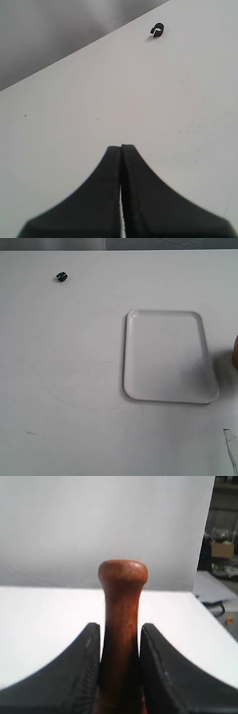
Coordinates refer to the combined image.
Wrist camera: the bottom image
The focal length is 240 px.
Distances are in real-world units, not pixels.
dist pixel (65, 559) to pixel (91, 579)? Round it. Around 9 centimeters.
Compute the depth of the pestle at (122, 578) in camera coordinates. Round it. Around 11 centimeters.
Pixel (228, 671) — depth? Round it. Around 39 centimeters.
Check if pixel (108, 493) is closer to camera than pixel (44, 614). No.
